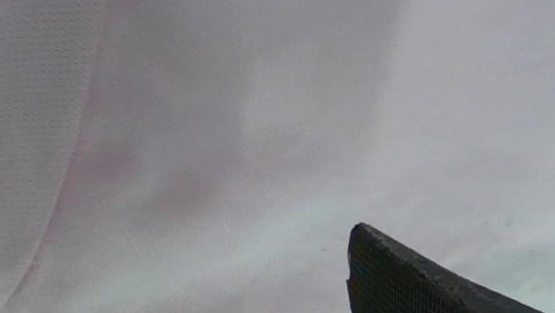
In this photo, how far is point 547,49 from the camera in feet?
0.704

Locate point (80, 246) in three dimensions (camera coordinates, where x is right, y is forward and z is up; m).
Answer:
(-0.055, 0.180, -0.025)

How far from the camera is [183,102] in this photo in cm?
16.8

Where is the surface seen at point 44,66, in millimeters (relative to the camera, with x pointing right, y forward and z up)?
(-54, 146, 21)

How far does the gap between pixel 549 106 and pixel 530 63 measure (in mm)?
22

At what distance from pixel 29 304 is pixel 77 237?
0.027 meters

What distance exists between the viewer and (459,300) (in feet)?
0.341

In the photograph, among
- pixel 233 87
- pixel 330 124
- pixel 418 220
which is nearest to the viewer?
pixel 233 87

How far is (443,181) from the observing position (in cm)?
23.0

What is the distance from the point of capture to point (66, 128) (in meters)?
0.157

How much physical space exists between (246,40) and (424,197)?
9.4 centimetres

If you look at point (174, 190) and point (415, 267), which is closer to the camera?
point (415, 267)

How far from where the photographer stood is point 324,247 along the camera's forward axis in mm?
223

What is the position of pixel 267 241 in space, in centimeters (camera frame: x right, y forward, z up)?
(-0.4, 21.1, -2.7)

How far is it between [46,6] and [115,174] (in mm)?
51

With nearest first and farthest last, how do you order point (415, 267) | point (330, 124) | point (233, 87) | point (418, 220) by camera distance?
point (415, 267)
point (233, 87)
point (330, 124)
point (418, 220)

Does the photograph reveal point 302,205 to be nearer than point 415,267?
No

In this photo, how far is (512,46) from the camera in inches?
8.17

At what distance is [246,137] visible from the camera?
0.601ft

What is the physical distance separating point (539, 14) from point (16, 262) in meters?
0.164

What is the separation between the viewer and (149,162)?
0.174 metres

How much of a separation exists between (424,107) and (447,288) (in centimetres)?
10.4

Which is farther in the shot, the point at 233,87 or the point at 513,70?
the point at 513,70
